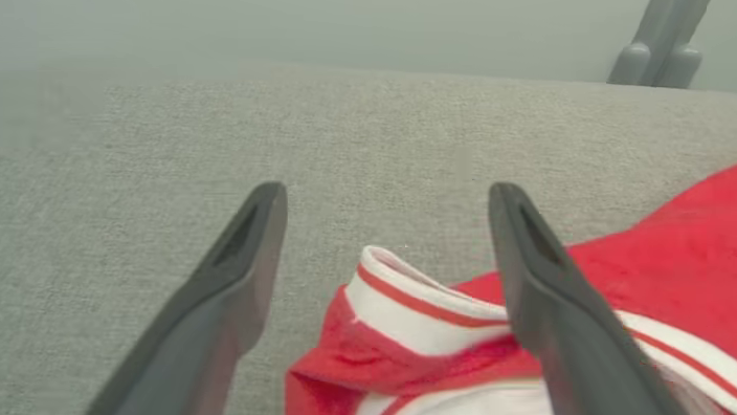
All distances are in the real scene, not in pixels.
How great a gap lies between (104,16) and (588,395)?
2.360 ft

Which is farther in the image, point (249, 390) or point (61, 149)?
point (61, 149)

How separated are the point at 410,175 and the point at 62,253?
16.9 centimetres

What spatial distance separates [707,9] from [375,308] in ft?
2.201

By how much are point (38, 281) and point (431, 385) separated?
17.7 centimetres

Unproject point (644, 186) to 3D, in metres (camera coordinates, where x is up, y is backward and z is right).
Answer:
(0.011, -0.268, 0.145)

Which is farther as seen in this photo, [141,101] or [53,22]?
[53,22]

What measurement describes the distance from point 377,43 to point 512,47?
17.4cm

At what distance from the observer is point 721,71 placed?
66.9 centimetres

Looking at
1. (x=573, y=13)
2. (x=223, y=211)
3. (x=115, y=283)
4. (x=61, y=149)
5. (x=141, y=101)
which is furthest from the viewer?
(x=573, y=13)

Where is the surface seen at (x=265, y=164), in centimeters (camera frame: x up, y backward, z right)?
(2.3, -27.1, -5.5)

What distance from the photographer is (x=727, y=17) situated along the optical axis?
0.610 m

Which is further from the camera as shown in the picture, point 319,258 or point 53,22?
point 53,22

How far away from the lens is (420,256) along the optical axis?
0.759 feet

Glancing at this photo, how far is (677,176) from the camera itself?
0.275 metres

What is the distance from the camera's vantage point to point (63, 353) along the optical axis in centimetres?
20.0

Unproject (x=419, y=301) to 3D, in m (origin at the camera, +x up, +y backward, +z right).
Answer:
(-0.027, -0.151, 0.015)

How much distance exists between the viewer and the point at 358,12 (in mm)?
617

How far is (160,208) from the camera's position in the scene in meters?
0.250

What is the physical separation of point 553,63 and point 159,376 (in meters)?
0.689

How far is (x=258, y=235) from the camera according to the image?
8.9 centimetres

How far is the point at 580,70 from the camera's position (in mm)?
670

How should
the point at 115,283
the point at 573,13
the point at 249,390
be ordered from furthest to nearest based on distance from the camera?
the point at 573,13 > the point at 115,283 > the point at 249,390
